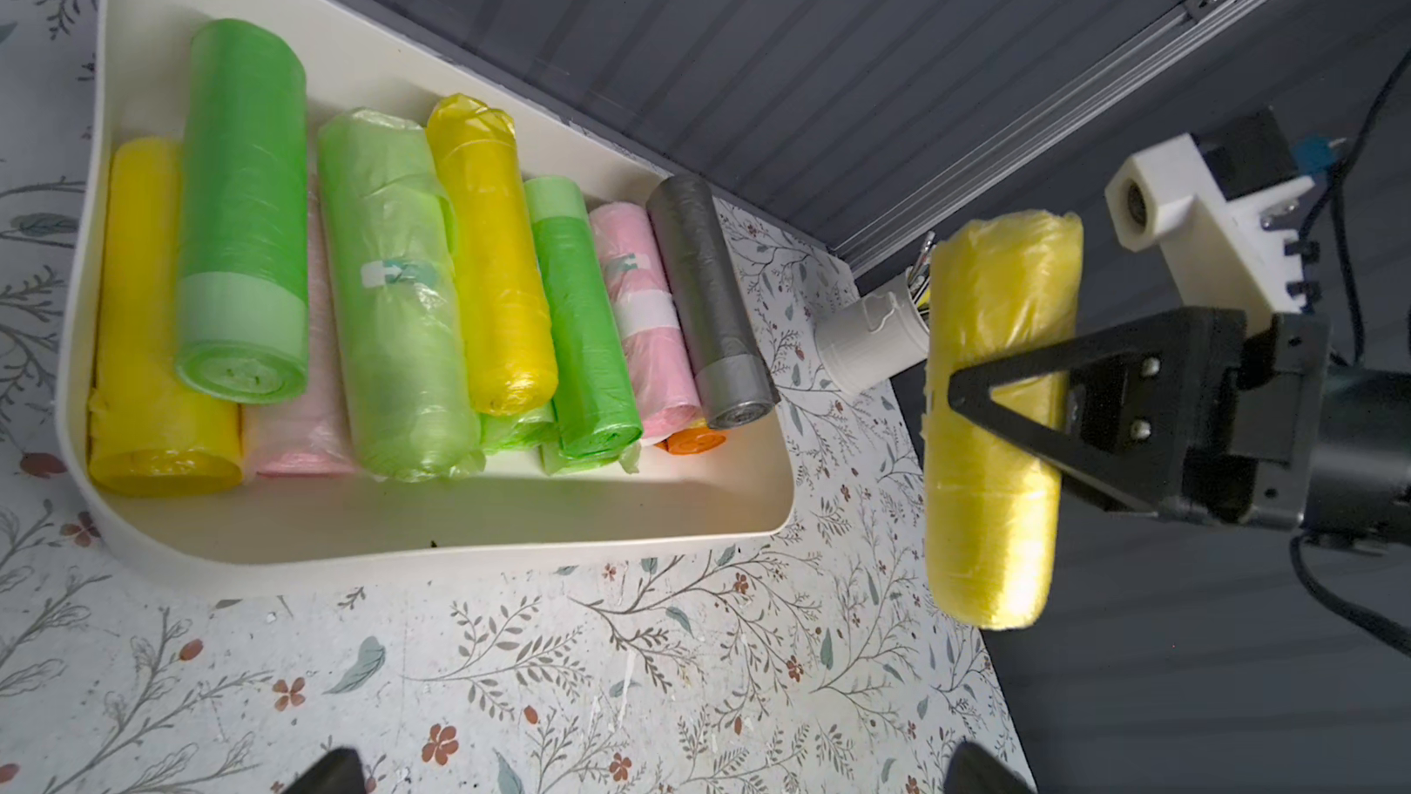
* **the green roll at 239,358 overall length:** 149 millimetres
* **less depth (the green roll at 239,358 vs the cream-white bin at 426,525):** the green roll
